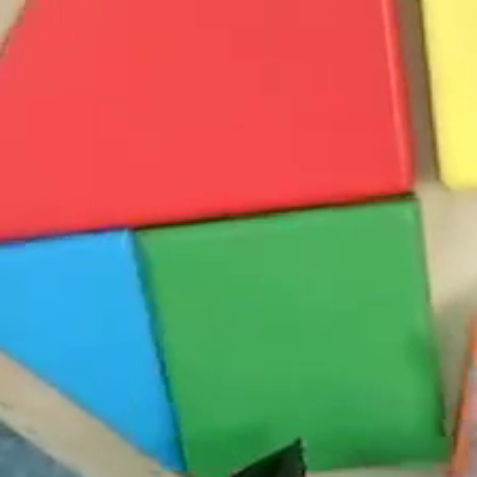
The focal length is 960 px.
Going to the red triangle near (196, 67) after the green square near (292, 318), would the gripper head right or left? Left.
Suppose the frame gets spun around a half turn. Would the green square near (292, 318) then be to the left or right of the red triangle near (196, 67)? Left.
